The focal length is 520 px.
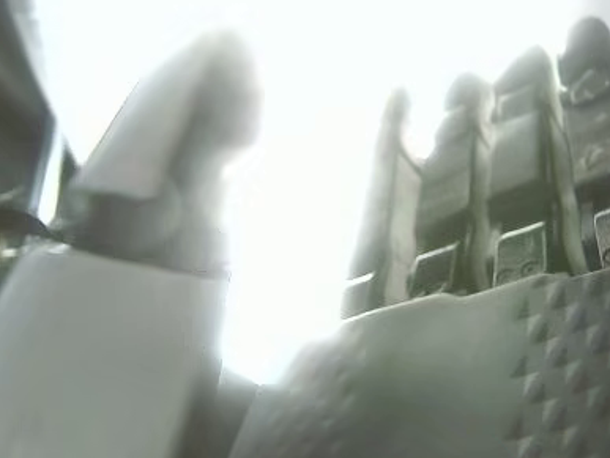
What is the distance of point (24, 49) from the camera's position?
2.056 ft

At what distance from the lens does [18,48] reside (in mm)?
629

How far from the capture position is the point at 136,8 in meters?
0.510

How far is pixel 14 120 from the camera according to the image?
67.1cm

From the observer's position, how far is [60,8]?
0.560 metres
